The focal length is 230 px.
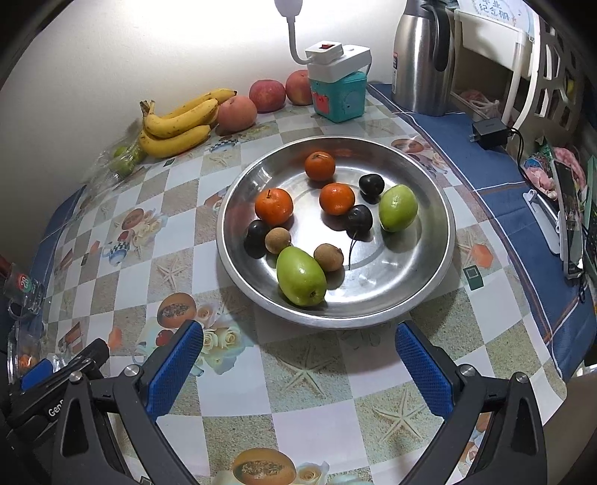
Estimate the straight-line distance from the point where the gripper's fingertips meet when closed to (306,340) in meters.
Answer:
0.064

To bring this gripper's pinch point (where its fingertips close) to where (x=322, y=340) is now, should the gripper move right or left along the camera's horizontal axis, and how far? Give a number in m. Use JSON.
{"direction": "right", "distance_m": 0.020}

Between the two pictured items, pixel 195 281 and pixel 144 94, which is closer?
pixel 195 281

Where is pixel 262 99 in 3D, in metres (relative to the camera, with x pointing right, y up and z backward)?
(-0.067, 0.301, -0.361)

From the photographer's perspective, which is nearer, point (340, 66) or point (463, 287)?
point (463, 287)

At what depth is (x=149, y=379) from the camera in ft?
0.197

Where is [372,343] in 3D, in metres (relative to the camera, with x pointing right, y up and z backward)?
(0.062, -0.072, -0.172)

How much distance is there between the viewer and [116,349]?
195 mm

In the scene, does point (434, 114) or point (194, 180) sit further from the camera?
point (434, 114)

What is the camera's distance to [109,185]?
0.380m

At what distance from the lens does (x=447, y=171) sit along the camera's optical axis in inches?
9.92

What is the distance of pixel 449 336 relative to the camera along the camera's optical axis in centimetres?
16.1

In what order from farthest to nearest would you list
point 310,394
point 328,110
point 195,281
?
1. point 328,110
2. point 195,281
3. point 310,394

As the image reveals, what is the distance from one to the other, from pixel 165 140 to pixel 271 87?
0.753 ft

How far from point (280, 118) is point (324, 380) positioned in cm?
41.2

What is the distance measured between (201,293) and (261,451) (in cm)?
16.3

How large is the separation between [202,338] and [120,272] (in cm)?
24.9

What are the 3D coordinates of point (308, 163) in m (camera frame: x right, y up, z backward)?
(0.013, 0.107, -0.248)

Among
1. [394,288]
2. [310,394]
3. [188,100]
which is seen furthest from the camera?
[188,100]

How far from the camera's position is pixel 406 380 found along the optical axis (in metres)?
0.151

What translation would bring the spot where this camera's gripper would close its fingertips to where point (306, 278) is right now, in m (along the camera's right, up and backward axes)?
(0.006, 0.020, -0.043)

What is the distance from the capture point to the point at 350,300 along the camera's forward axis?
192 mm

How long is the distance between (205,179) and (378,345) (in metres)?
0.307

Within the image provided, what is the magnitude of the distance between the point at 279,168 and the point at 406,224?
0.543 feet

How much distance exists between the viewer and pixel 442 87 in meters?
0.283

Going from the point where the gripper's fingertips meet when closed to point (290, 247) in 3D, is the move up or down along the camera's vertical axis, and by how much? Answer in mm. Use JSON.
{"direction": "up", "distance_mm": 45}

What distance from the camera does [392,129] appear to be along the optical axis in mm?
311
